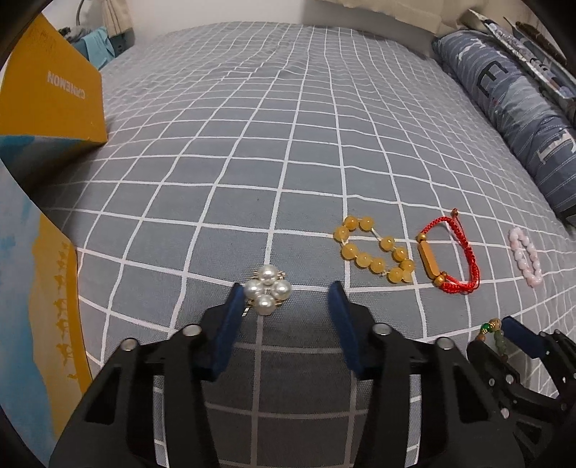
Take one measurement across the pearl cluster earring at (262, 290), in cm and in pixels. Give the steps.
Actual size ≈ 2.0 cm
Edge pixels: (251, 278), (277, 306)
Size in the image = √((277 − 251)² + (306 − 278)²) = 38 px
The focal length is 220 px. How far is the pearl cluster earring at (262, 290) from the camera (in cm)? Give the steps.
Distance = focal length × actual size / size in the image = 220 × 2.0 / 38 = 11.6 cm
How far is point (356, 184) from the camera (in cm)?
17.4
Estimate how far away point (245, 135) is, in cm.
20.5
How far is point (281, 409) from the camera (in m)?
0.086
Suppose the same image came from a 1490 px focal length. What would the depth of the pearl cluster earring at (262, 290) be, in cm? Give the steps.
Distance = focal length × actual size / size in the image = 1490 × 2.0 / 38 = 78.4 cm
